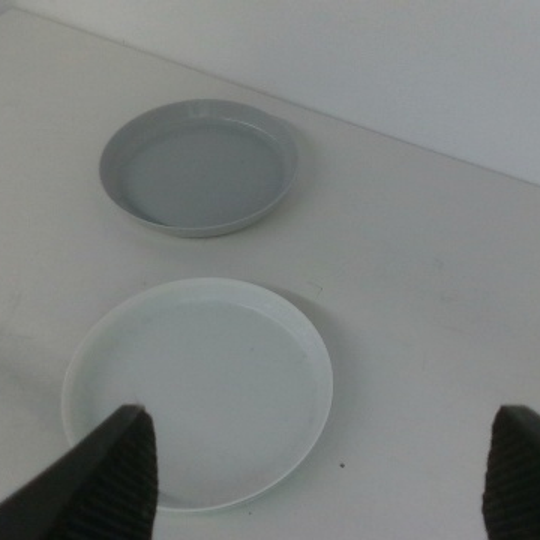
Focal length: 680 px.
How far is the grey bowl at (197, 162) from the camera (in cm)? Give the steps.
True size ≈ 18.3 cm
Edges: (99, 168), (294, 168)
Apparent size = 294 - 99 = 195 px
Distance = focal length * true size / apparent size = 680 * 18.3 / 195 = 63.8 cm
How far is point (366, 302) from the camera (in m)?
0.557
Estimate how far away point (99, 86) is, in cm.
75.5
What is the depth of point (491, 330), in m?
0.536
